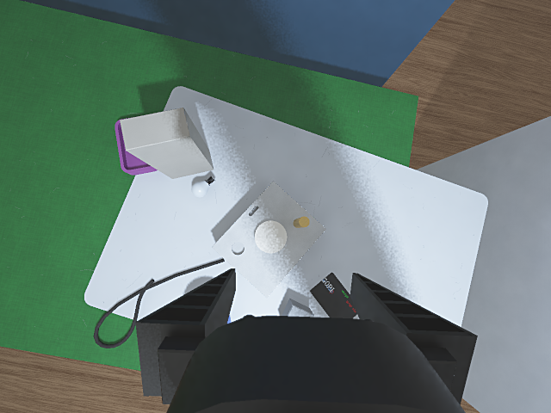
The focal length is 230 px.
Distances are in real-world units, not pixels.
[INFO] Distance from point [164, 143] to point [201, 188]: 127 mm
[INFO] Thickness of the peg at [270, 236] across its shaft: 52 mm
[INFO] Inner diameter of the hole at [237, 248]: 21 mm
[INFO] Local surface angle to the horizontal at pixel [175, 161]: 90°
